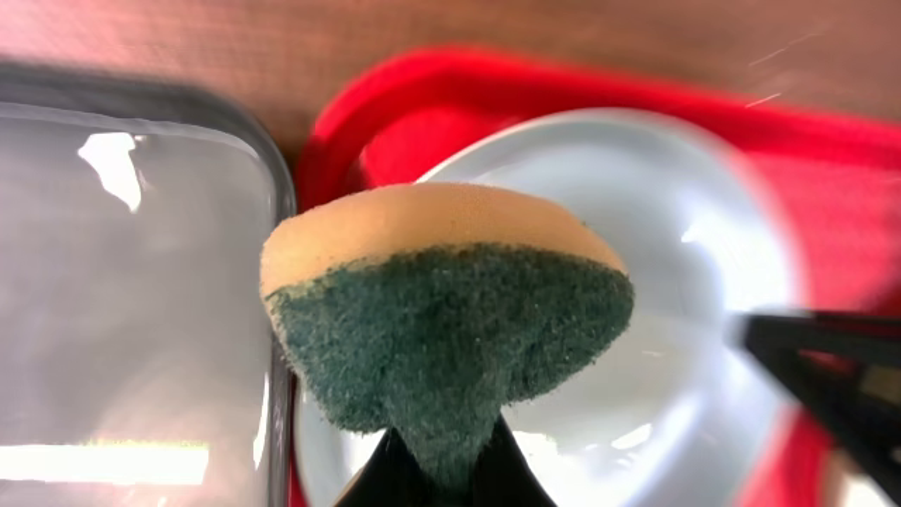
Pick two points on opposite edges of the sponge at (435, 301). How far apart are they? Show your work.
Physical size ~ 4.7 cm
Edges: (333, 203), (534, 396)
Size in the image = sqrt((534 - 333)**2 + (396 - 203)**2) = 279 px
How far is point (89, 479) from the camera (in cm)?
13.8
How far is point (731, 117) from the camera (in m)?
0.16
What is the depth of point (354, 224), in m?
0.07
